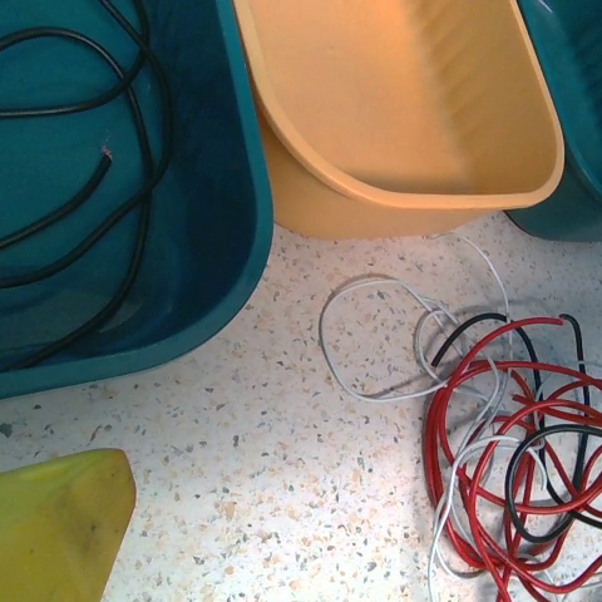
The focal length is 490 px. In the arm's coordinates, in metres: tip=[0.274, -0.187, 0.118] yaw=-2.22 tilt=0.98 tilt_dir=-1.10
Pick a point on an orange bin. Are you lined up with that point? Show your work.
Orange bin: at (410, 122)
Where the gripper would land if lowered vertically: (216, 482)
Offset right in the picture ≈ 0.086 m
Offset up in the picture ≈ 0.197 m
Picture right, in the arm's axes = (cos(yaw), sin(yaw)) = (cos(-2.22), sin(-2.22)) = (-0.605, -0.797)
Picture up, in the arm's axes = (-sin(yaw), cos(yaw)) = (0.797, -0.605)
Move = offset right × picture right + offset up × picture up = 0.086 × (-0.605, -0.797) + 0.197 × (0.797, -0.605) = (0.105, -0.188) m
Goal = tip + move = (0.274, -0.187) + (0.105, -0.188) = (0.379, -0.375) m
Length of the move = √(0.105² + (-0.188)²) = 0.215 m
Lined up (within 0.02 m)? 0.215 ≥ 0.02, so no
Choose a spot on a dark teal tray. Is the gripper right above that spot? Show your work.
Dark teal tray: at (207, 251)
Where the gripper would land if lowered vertically: (216, 482)
Offset right in the picture ≈ -0.020 m
Offset up in the picture ≈ 0.075 m
Picture right, in the arm's axes = (cos(yaw), sin(yaw)) = (cos(-2.22), sin(-2.22)) = (-0.605, -0.797)
Picture up, in the arm's axes = (-sin(yaw), cos(yaw)) = (0.797, -0.605)
Move = offset right × picture right + offset up × picture up = -0.020 × (-0.605, -0.797) + 0.075 × (0.797, -0.605) = (0.072, -0.029) m
Goal = tip + move = (0.274, -0.187) + (0.072, -0.029) = (0.346, -0.216) m
Length of the move = √(0.072² + (-0.029)²) = 0.078 m
Lined up (within 0.02 m)? 0.078 ≥ 0.02, so no
